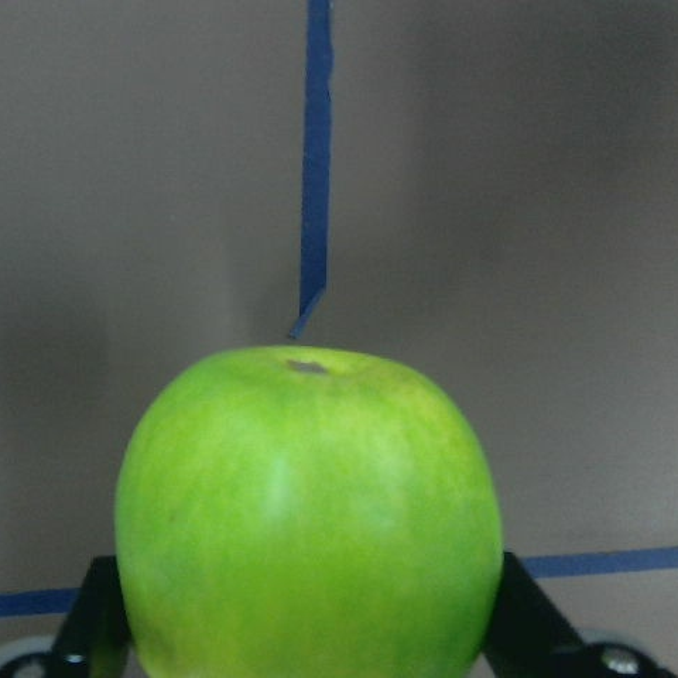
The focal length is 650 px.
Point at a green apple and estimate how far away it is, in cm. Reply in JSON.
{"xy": [308, 526], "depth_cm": 13.3}
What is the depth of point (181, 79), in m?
0.22
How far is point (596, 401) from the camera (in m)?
0.25
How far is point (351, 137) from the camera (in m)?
0.23
